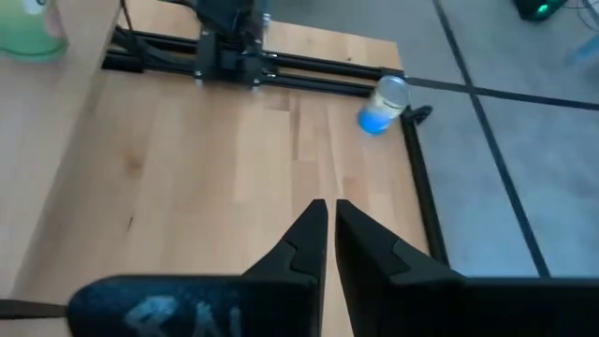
Could you tell me the side and height adjustment to line the gripper up with the green can at (34, 41)? Give it in cm. Answer in a sentence.
=> To line the gripper up with the green can at (34, 41), it should move 28.8 centimetres to the left and 6.8 centimetres up.
Along the approach vector, what's the offset from the TCP to the green can at (34, 41)? Give it in cm. Answer in a sentence.
=> The approach depth from the fingertips to the green can at (34, 41) is about 24.4 centimetres.
